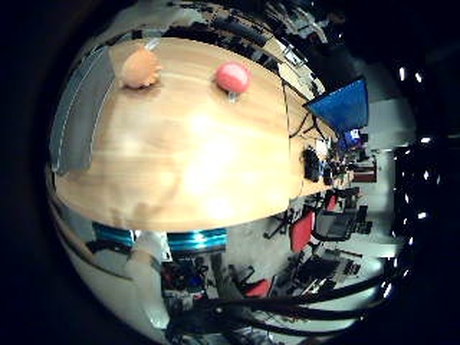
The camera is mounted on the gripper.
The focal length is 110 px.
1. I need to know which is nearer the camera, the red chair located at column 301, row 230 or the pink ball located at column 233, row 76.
the pink ball
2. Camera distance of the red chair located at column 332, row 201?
about 1.502 meters
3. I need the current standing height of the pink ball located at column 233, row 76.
about 0.092 meters
